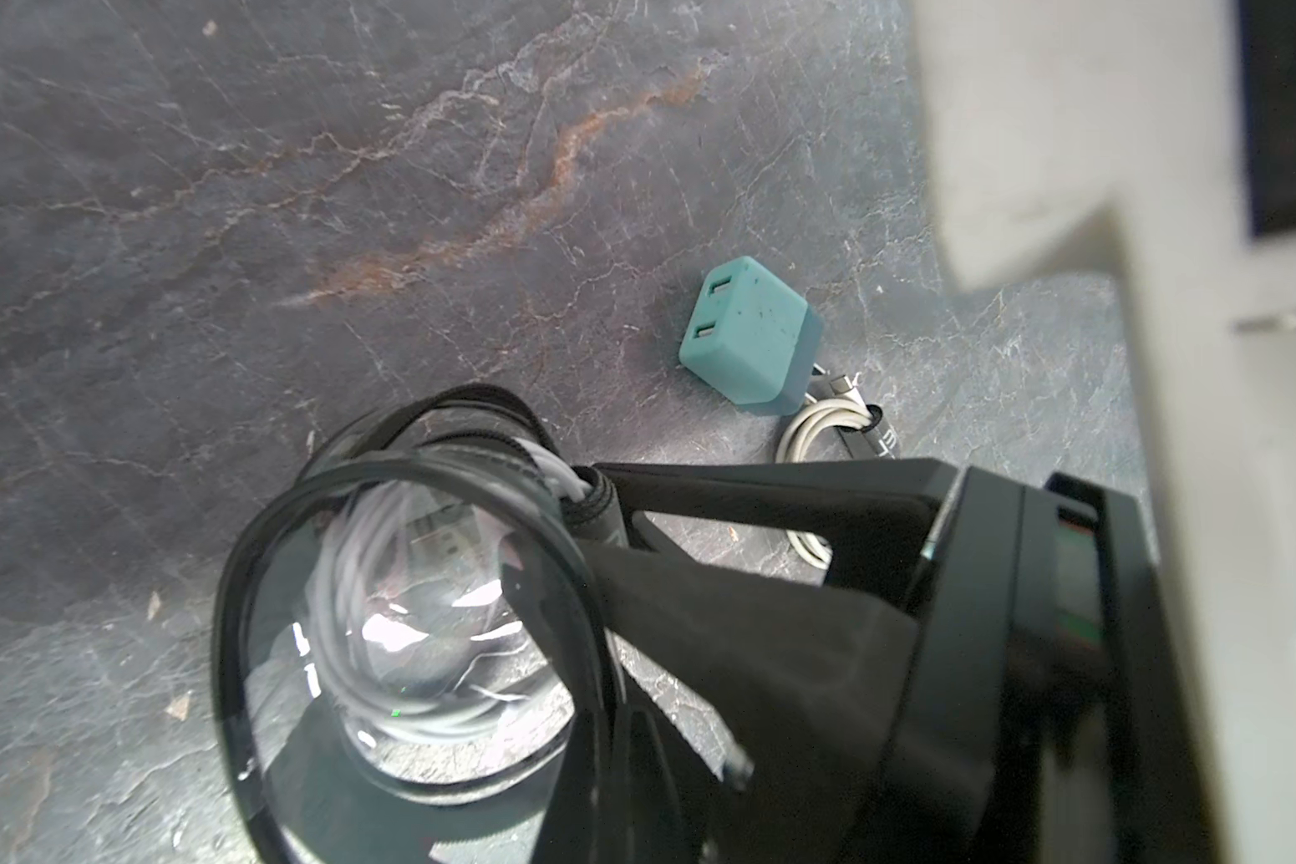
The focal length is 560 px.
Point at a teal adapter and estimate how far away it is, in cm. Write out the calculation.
Position in the image: (751, 340)
Edge pixels: (698, 296), (807, 380)
Size in the image = sqrt((807 - 698)^2 + (380 - 296)^2) = 138 px
Real size: about 5.1 cm
Depth = focal length * real size / size in the image = 560 * 5.1 / 138 = 20.7 cm
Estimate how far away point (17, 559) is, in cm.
12.3
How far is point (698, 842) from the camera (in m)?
0.099
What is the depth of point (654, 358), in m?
0.210
